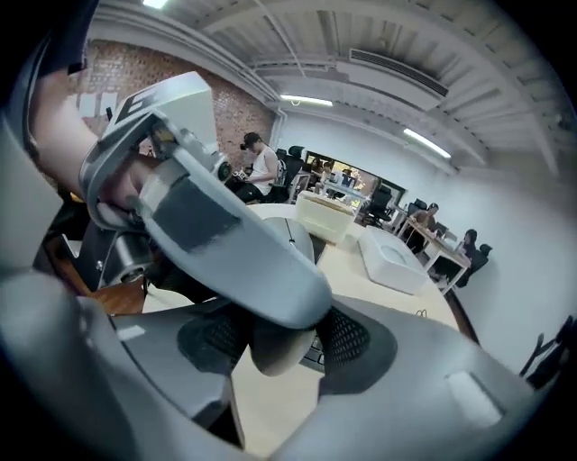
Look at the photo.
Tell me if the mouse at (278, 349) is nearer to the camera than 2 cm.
no
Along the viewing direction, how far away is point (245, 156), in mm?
3612 mm
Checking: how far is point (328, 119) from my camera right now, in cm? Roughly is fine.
337 cm
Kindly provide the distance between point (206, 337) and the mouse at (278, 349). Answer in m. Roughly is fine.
0.04 m
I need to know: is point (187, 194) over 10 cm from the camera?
no
